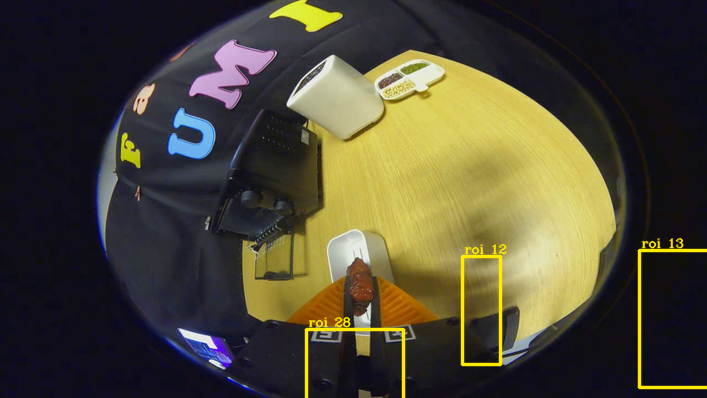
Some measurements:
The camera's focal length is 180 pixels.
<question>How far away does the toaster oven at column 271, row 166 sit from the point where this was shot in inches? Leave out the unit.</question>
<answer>11.0</answer>
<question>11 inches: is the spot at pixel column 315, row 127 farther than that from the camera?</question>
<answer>Yes</answer>
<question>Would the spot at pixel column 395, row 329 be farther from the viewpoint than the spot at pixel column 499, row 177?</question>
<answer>No</answer>
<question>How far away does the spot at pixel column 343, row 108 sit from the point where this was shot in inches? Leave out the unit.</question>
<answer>10.8</answer>
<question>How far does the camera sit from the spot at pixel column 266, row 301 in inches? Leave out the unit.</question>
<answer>18.6</answer>
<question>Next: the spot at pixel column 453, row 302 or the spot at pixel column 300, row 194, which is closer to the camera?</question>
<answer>spot at pixel column 453, row 302</answer>
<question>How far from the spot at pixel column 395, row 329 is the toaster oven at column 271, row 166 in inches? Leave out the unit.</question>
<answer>12.2</answer>
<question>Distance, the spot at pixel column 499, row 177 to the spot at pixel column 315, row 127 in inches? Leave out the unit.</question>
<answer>20.8</answer>
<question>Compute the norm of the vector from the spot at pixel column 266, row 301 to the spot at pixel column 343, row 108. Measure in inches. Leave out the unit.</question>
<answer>26.2</answer>
